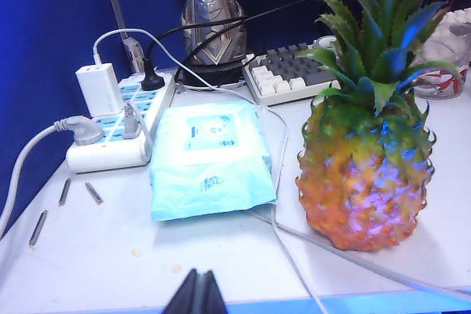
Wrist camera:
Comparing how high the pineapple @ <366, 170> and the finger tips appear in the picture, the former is higher.
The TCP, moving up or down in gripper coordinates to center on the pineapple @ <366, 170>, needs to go 58mm down.
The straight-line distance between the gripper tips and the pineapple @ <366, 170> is 170mm.
